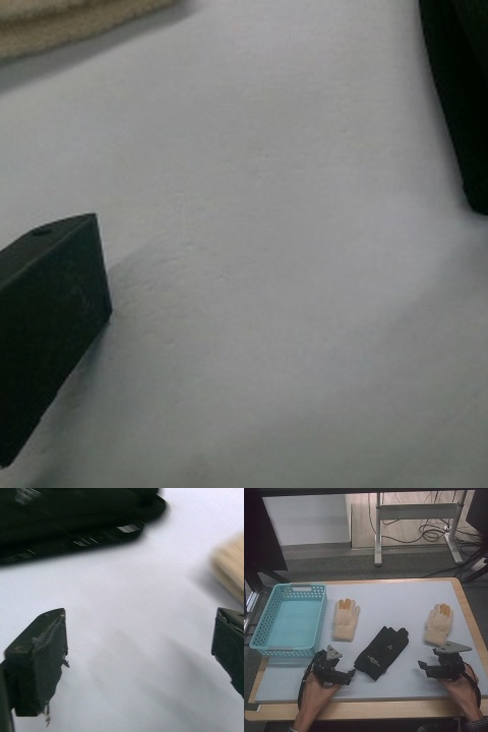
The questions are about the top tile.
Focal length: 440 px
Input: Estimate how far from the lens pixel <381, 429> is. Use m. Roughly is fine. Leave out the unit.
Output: 0.08
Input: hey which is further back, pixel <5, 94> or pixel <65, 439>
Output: pixel <5, 94>
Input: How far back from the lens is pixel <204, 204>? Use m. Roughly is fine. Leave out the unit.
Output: 0.11
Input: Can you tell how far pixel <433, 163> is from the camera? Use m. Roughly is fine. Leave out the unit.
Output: 0.11
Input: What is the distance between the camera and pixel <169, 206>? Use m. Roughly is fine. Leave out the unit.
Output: 0.11
